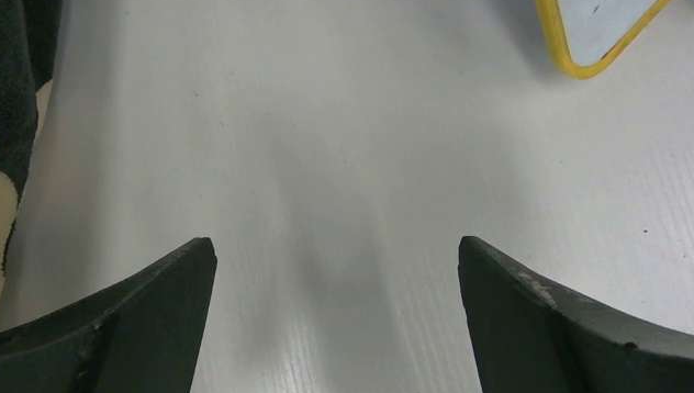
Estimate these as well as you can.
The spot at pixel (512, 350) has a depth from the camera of 10.3 centimetres.
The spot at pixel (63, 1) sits 22.9 centimetres from the camera.
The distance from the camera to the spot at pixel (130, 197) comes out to 22.3 centimetres.
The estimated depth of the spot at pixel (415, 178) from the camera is 21.9 centimetres.
